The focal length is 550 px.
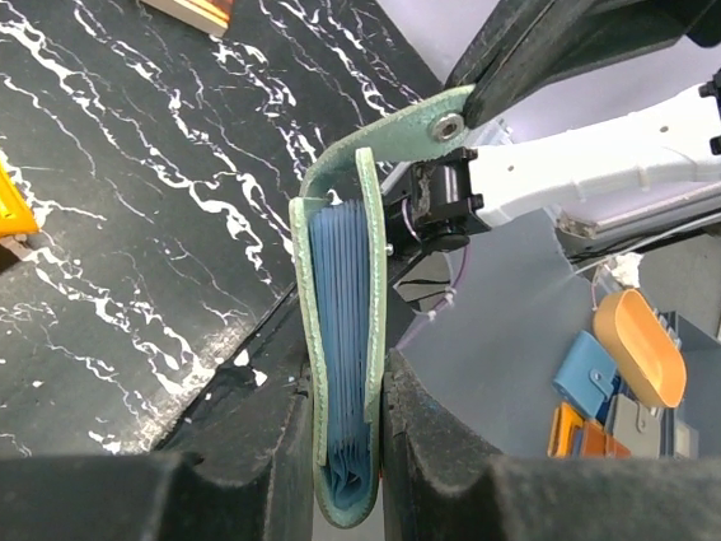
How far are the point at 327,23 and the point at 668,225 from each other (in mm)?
517

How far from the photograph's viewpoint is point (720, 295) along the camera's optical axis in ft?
9.703

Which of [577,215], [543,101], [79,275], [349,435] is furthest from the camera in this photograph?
[577,215]

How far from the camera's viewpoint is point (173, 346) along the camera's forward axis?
1.527 feet

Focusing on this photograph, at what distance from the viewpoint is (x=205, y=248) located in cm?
50.3

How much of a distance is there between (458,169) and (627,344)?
452mm

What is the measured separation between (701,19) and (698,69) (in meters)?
0.575

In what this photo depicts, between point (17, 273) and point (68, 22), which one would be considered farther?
point (68, 22)

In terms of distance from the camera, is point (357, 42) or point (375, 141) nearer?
point (375, 141)

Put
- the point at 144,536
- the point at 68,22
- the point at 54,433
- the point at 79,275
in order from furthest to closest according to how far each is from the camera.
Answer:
1. the point at 68,22
2. the point at 79,275
3. the point at 54,433
4. the point at 144,536

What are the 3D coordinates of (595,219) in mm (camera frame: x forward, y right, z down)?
(815, 348, -75)

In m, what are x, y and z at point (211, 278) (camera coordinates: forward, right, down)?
(0.500, -0.135, 0.007)

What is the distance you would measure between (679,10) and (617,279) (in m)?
0.791

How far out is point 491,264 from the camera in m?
0.723

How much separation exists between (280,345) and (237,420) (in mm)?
442

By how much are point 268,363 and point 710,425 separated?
7.912 ft

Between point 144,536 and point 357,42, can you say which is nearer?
point 144,536

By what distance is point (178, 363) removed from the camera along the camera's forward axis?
46.4cm

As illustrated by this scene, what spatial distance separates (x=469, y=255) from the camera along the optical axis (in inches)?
27.66

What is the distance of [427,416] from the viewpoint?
90 mm

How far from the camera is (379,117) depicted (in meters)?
0.670

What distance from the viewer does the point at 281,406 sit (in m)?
0.094

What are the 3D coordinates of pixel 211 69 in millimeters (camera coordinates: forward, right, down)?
(552, -149, -201)
